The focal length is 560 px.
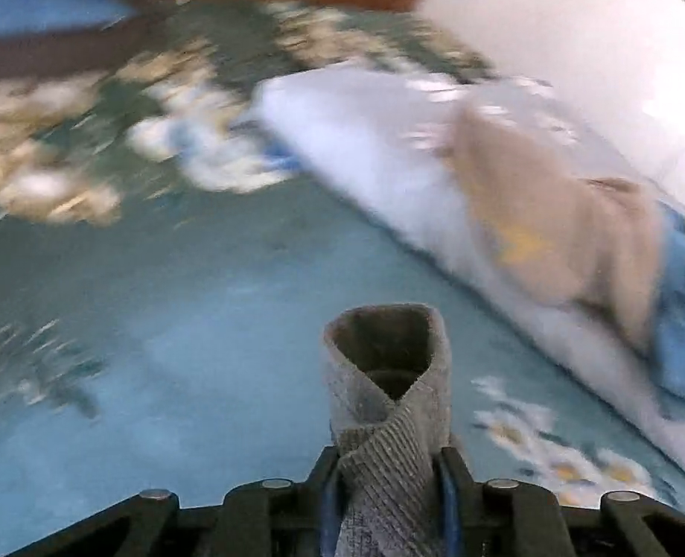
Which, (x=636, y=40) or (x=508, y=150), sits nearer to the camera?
(x=508, y=150)

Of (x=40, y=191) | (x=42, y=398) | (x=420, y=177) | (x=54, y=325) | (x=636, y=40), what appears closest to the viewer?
(x=42, y=398)

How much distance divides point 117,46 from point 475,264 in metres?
0.450

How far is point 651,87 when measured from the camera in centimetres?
149.7

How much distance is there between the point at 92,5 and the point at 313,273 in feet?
1.111

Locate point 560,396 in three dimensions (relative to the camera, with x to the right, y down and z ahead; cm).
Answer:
(20.8, 11.2, 49.5)

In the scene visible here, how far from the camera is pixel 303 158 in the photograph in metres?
0.586

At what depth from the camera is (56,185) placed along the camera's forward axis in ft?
1.326

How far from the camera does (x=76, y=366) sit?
299 mm

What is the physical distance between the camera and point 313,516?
10.1 centimetres

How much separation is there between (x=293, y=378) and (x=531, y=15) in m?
1.679

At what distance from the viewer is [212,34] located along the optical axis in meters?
0.761

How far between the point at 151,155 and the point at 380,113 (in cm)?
26.3

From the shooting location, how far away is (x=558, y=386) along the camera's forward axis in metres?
0.507

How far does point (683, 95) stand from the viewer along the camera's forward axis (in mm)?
1452

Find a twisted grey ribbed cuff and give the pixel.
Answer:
(388,421)

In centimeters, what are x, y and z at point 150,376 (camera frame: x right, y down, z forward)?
(-11.8, 5.7, 32.2)

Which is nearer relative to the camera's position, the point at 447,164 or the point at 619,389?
the point at 619,389
